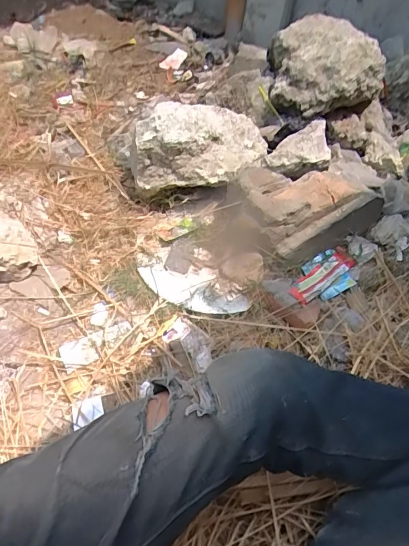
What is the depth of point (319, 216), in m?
0.965
